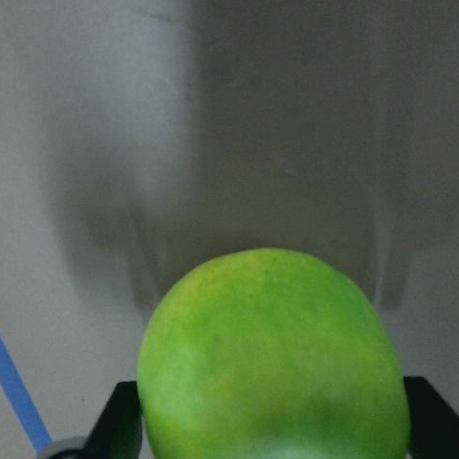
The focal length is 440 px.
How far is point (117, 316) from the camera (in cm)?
17.6
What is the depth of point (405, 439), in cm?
12.6
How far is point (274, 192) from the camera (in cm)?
15.1
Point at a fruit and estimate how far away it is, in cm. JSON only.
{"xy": [267, 358], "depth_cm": 11.8}
